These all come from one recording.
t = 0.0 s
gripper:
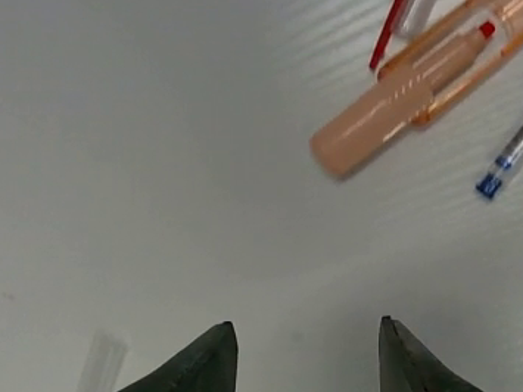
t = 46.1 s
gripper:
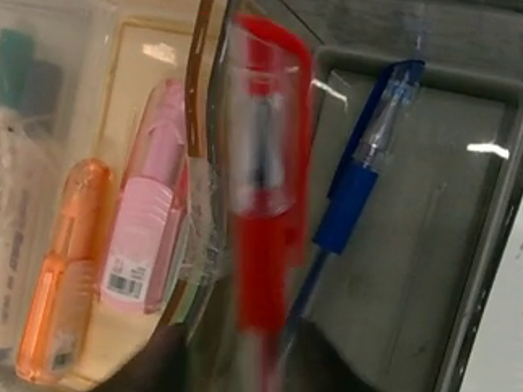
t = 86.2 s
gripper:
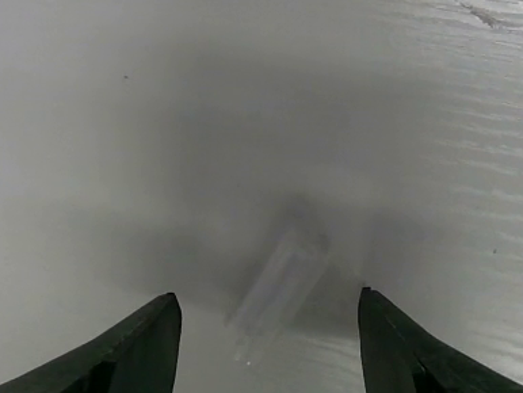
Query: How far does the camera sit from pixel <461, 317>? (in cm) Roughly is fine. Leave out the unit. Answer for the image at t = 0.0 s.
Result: 23
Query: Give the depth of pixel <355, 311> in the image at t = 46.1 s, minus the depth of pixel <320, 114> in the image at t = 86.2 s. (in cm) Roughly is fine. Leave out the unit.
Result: 6
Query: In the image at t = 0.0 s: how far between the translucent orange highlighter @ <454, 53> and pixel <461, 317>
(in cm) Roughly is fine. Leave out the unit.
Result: 10
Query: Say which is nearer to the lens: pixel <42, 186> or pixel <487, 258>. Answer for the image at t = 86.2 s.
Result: pixel <487, 258>
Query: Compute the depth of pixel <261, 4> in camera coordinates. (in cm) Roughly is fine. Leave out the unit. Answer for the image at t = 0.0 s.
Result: 24
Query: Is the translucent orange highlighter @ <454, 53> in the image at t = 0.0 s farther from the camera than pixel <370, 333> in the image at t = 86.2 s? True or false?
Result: True
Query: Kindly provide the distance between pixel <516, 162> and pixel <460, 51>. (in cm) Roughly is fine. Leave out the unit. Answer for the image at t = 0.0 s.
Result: 5
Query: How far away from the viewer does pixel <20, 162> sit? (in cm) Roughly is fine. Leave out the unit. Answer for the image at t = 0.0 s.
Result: 28
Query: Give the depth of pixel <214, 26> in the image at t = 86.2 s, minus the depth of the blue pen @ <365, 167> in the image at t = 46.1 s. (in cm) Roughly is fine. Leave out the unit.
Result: -6
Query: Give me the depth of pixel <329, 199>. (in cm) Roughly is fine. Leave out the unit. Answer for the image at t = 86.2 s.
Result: 15
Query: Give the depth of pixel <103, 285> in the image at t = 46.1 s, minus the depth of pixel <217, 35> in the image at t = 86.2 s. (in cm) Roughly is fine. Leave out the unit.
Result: 9
